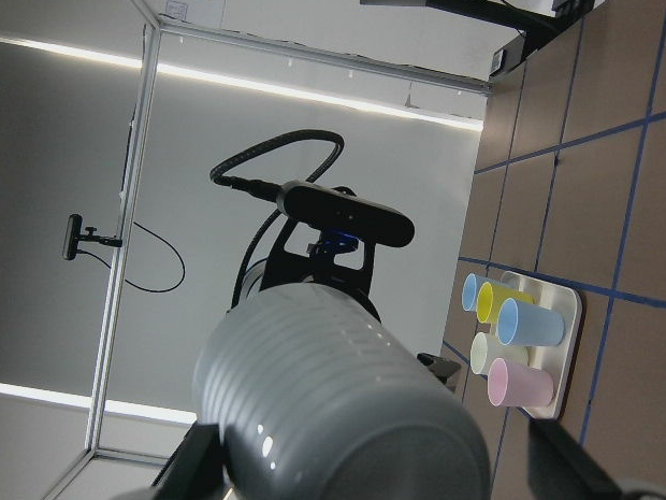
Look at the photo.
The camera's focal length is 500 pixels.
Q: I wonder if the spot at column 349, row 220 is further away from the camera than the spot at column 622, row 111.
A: No.
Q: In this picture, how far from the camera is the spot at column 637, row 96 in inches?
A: Maybe 27.8 inches.
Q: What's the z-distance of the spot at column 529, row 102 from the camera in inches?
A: About 42.8 inches from the camera.
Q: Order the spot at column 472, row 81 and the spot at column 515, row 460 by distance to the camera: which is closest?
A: That would be the spot at column 515, row 460.
